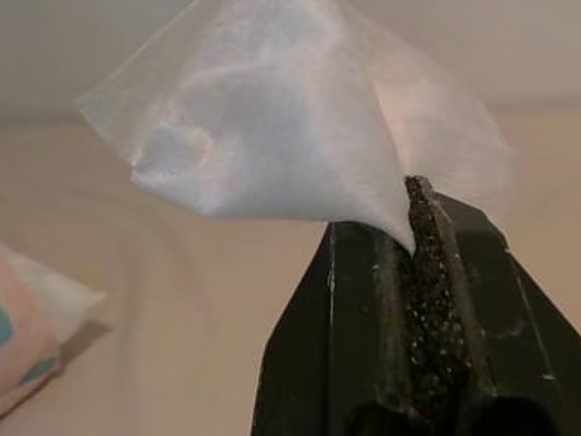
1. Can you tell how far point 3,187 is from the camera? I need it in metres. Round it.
~0.86 metres
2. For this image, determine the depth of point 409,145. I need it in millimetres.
~103 millimetres
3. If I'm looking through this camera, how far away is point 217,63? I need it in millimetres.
~91 millimetres
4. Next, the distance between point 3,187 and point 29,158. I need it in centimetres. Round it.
~8 centimetres
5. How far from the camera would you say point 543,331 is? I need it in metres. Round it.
~0.06 metres
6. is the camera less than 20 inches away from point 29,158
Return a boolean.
false
